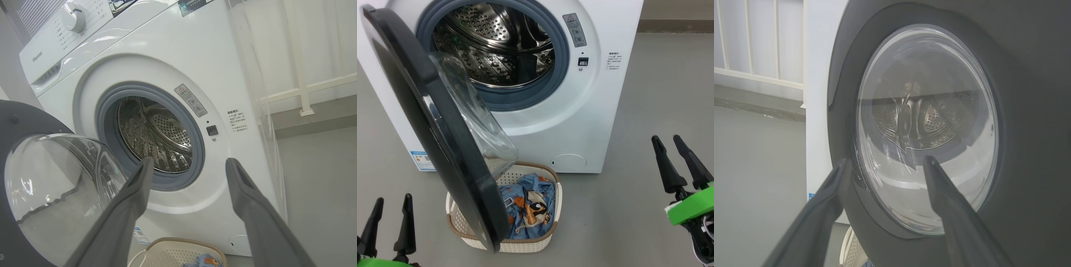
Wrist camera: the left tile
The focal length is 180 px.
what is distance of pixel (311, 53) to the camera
approx. 89.7 centimeters

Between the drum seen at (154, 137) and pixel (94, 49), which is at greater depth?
the drum seen at (154, 137)

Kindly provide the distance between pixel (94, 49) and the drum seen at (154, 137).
approx. 48.7 centimeters

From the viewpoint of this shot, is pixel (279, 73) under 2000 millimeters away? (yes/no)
yes

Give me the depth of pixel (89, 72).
approx. 43.7 centimeters

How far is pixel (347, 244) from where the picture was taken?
approx. 46.8 centimeters

